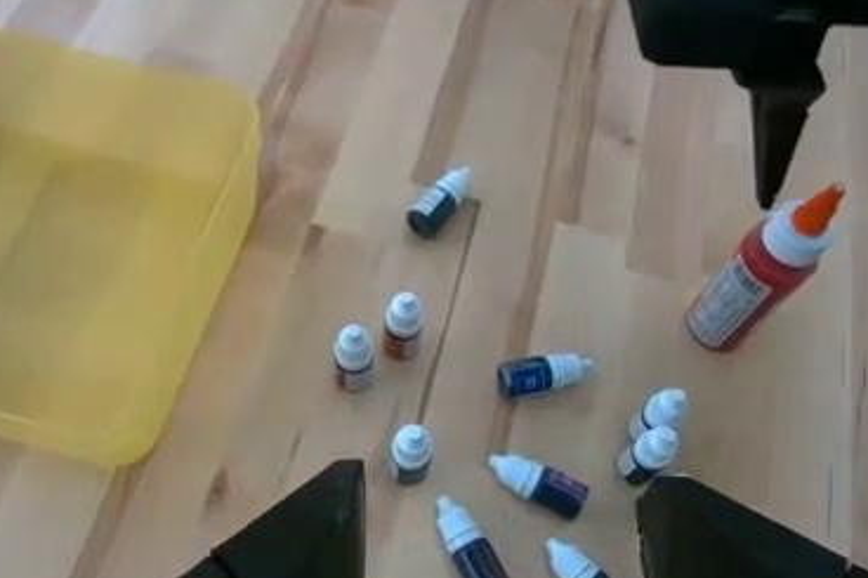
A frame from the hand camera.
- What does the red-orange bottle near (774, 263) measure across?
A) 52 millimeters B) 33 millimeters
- B
